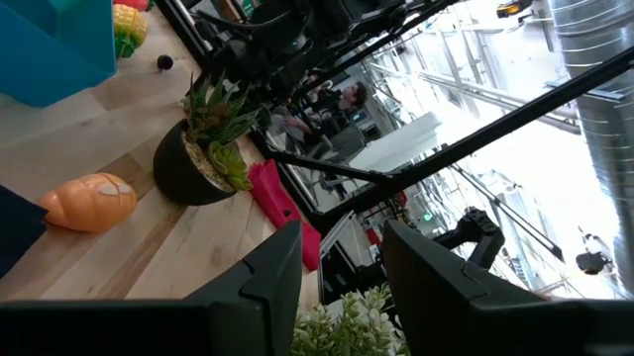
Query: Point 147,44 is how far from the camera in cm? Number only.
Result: 51.0
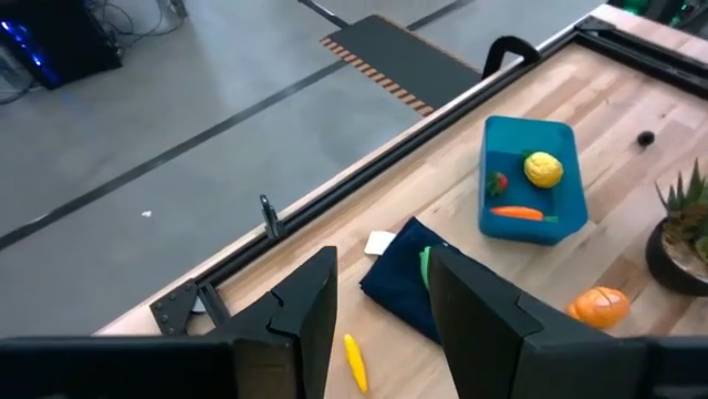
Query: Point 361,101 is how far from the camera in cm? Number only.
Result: 198.1
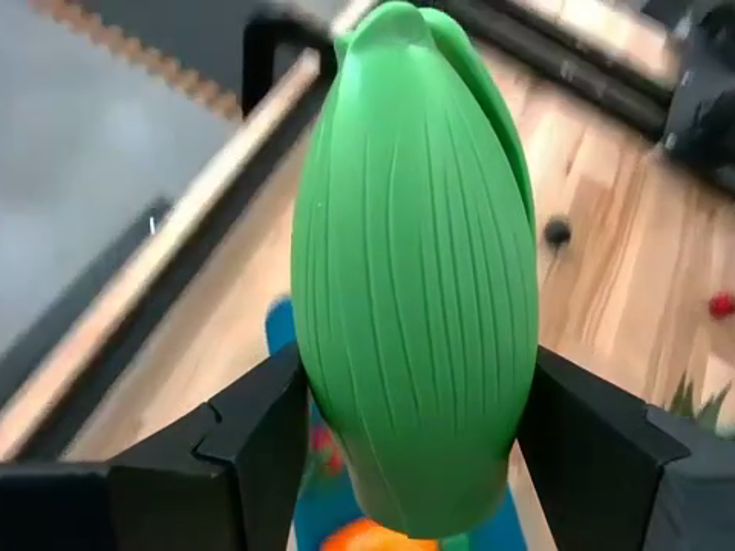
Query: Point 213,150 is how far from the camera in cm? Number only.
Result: 141.2
